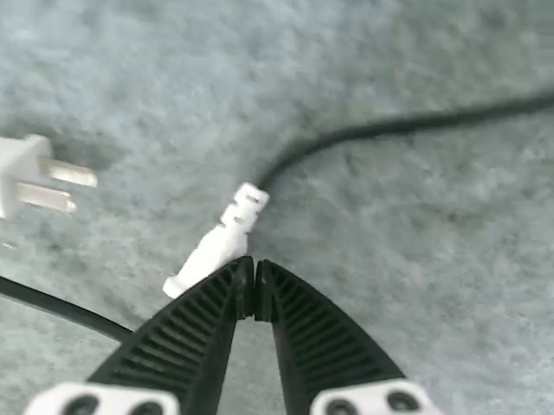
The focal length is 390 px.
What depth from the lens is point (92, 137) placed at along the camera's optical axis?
113mm

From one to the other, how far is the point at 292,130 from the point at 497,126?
0.189ft

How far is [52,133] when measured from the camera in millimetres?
112

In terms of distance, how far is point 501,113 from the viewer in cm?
10.9

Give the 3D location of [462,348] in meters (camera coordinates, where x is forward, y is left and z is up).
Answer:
(0.144, -0.065, -0.052)

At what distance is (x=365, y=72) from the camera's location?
0.104m

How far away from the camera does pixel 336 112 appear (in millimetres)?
109

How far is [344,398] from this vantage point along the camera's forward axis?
2.95 inches

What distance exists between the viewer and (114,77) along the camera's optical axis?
0.106 meters

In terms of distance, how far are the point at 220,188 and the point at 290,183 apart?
0.021m

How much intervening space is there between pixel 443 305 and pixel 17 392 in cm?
16.9

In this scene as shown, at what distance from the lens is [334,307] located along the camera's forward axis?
10.3cm

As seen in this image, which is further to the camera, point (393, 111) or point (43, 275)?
point (43, 275)

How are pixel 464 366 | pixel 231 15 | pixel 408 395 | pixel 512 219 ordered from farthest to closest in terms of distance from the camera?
pixel 464 366
pixel 512 219
pixel 231 15
pixel 408 395

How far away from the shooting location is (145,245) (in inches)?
5.01

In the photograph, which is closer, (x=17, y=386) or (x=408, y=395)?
(x=408, y=395)

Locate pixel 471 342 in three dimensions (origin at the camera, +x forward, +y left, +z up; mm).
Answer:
(142, -68, -49)

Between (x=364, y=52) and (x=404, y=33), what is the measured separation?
11mm

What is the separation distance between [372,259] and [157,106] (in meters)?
0.081

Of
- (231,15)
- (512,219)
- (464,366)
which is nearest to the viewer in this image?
(231,15)

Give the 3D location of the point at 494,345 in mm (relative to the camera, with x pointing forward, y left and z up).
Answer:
(143, -76, -50)

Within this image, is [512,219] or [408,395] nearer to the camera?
[408,395]
